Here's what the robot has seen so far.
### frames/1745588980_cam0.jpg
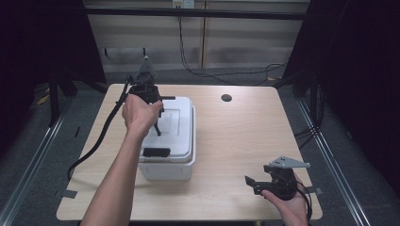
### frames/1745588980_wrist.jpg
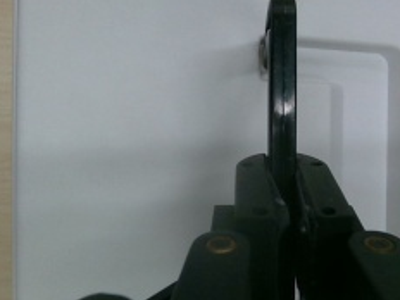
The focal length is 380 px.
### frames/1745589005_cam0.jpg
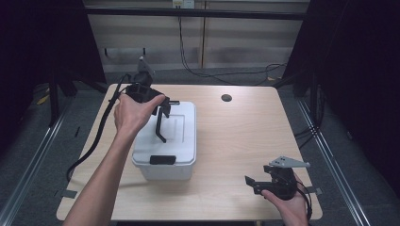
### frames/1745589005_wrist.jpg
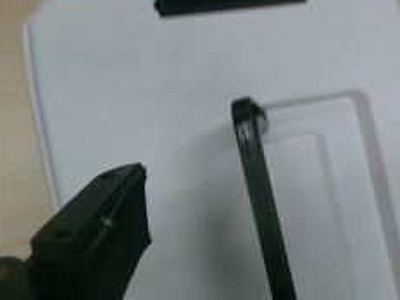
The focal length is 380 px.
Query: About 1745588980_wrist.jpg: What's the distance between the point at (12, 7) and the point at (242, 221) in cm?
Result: 27.7 centimetres.
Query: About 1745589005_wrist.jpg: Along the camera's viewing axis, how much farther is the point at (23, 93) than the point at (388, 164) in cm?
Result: 12.2 centimetres.
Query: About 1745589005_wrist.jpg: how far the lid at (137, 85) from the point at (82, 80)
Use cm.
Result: 2.1 centimetres.
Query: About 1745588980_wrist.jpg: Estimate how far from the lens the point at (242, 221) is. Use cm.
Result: 7.8 centimetres.
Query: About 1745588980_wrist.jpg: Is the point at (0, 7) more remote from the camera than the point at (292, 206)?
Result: Yes.
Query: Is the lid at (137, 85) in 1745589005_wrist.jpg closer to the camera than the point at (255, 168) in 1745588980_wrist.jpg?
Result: No.
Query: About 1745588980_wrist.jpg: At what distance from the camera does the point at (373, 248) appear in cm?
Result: 6.8 centimetres.
